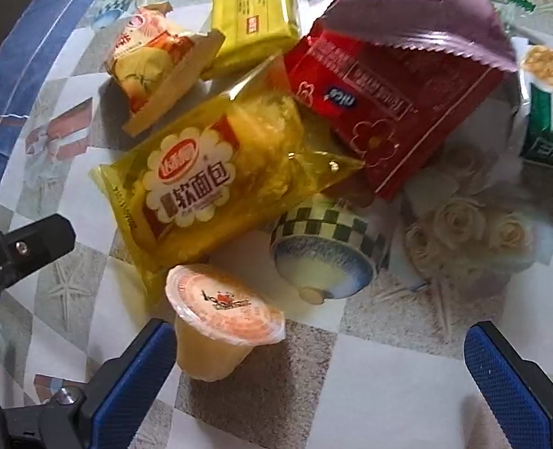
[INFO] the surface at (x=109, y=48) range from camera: 9 in.
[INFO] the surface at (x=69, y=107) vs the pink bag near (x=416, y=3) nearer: The pink bag near (x=416, y=3).
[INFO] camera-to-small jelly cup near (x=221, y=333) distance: 4 in.
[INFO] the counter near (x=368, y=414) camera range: 5 in.
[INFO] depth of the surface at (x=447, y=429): 4 in.
